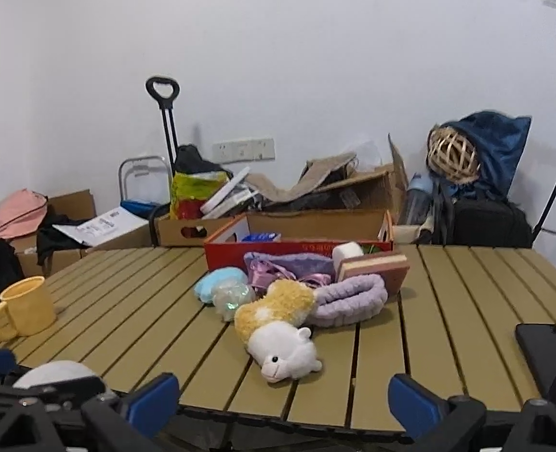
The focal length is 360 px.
Do you have the plush in sight? Return JSON. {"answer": true}
Given the spot at (150, 74) and the spot at (412, 236), return the one farther from the camera. Return JSON. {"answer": "spot at (150, 74)"}
What distance separates the spot at (439, 117) from the camera? Measure in millimeters. A rough figure will do. Return JSON. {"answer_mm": 1149}
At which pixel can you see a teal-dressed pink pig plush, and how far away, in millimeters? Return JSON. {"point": null, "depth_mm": null}
